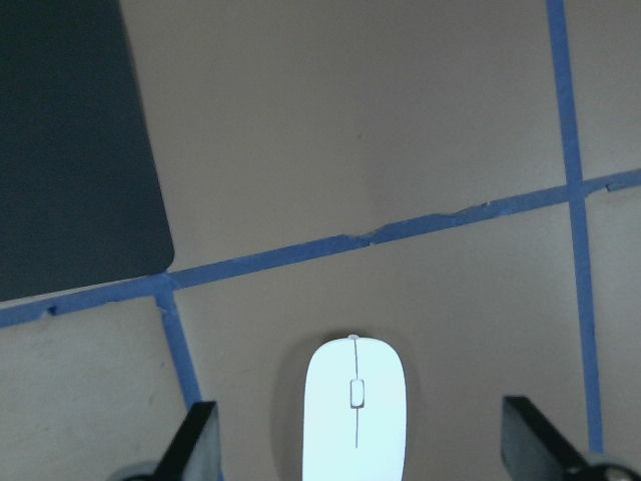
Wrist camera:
Tell me the distance from the viewpoint to point x=543, y=48.
Answer:
It's about 25cm away.
Tell me the distance from the viewpoint to point x=521, y=254.
Answer:
It's about 27cm away.
Tell me the distance from the viewpoint to point x=465, y=394.
Answer:
It's about 29cm away.
Tell me the distance from the viewpoint to point x=267, y=246.
Answer:
It's about 25cm away.
Tell me the distance from the viewpoint to point x=492, y=224.
Answer:
It's about 26cm away.
Tell me the distance from the viewpoint to point x=141, y=311.
Answer:
It's about 25cm away.
Please compute the straight-line distance between point x=267, y=246 and point x=492, y=224.
Answer:
My estimate is 13cm.
